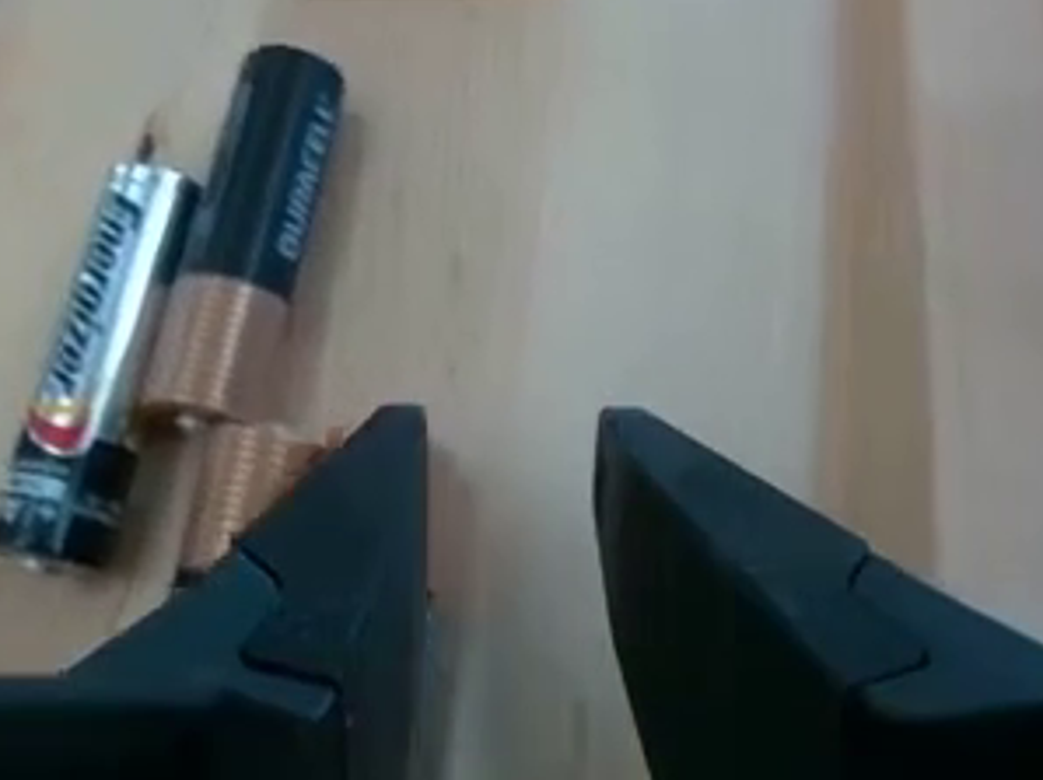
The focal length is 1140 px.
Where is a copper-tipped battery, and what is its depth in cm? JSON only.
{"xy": [208, 383], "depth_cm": 12.8}
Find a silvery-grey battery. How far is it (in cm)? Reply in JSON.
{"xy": [68, 480], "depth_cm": 12.8}
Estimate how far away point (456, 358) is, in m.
0.13
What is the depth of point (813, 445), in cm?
12.1
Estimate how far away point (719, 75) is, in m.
0.14
